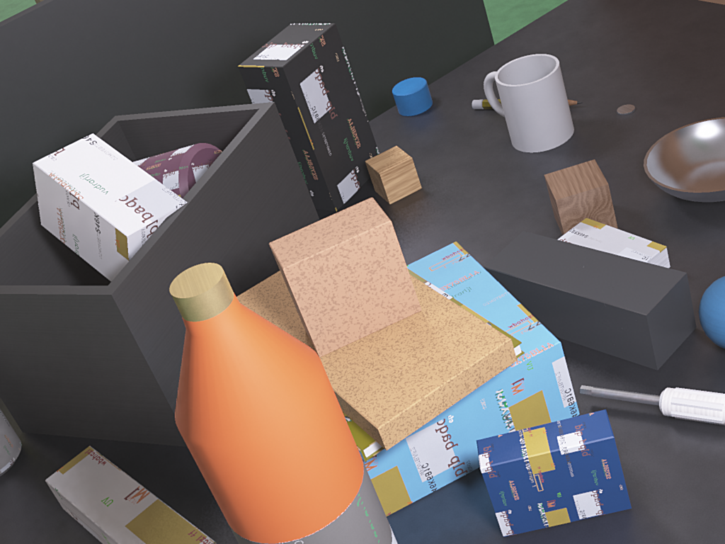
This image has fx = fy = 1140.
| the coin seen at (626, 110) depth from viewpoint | 1232 mm |
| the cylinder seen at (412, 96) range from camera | 1364 mm |
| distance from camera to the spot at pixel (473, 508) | 834 mm |
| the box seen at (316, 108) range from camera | 1198 mm |
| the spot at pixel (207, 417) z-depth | 606 mm |
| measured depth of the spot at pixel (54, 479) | 951 mm |
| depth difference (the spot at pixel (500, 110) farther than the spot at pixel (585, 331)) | 340 mm |
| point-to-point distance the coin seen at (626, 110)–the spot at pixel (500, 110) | 137 mm |
